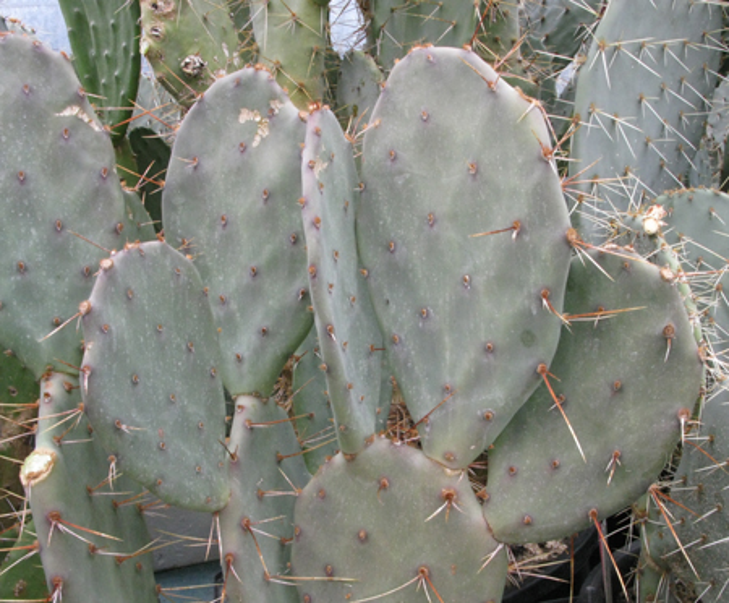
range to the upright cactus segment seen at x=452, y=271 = 60 cm
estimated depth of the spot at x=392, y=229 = 61 cm
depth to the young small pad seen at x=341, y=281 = 60 cm
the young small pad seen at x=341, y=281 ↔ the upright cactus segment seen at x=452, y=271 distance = 6 cm
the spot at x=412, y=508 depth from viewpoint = 60 cm
